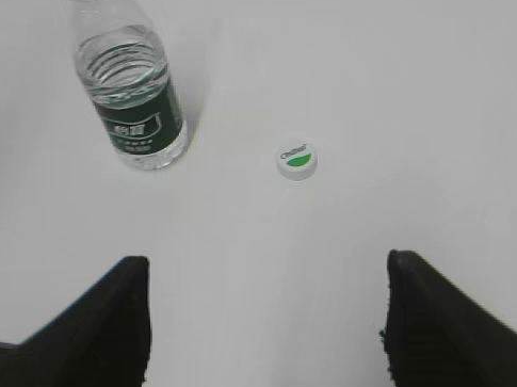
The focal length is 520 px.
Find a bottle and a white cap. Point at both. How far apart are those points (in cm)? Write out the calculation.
Bottle: pixel (120, 62), depth ≈ 33.3 cm
White cap: pixel (296, 157), depth ≈ 39.9 cm
Gap across the image ≈ 12.8 cm
Depth gap = 39.9 − 33.3 = 6.6 cm
Total distance = √(gap across the image² + depth gap²) = √(12.8² + 6.6²) = 14.4 cm
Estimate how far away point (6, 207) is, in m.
0.40
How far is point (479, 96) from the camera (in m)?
0.44
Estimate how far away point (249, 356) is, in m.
0.33
